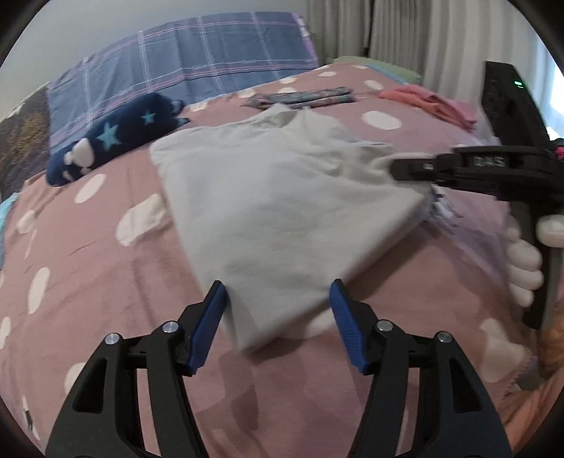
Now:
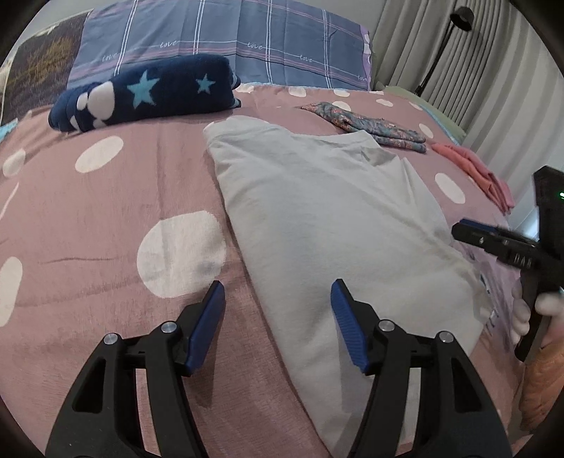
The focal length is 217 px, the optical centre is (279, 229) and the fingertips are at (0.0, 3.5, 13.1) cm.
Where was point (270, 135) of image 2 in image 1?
[192, 135]
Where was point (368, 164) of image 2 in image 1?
[274, 128]
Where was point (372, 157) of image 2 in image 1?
[278, 121]
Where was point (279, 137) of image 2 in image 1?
[200, 134]
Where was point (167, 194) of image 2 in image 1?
[135, 194]
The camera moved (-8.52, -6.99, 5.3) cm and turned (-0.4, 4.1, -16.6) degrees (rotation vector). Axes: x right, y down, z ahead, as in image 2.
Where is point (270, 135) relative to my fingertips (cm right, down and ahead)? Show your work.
Match in image 1: (192, 135)
Lens distortion: too large to triangulate
Depth ≈ 19.9 cm
Right of the camera ≈ -1.0 cm
Down from the camera ≈ -9.2 cm
Offset = (right, down, depth) - fingertips = (-1.0, -9.2, 19.9) - (0.0, 3.5, 13.1) = (-1.0, -12.7, 6.8) cm
Would the fingertips close on that exact spot? no
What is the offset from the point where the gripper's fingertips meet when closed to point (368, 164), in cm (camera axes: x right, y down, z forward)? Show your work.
Match in image 1: (274, 128)
Lens distortion: too large to triangulate
Depth ≈ 22.9 cm
Right of the camera ≈ 10.3 cm
Down from the camera ≈ -7.5 cm
Offset = (right, down, depth) - fingertips = (10.3, -7.5, 22.9) - (0.0, 3.5, 13.1) = (10.3, -11.0, 9.8) cm
Would the fingertips close on that exact spot? no
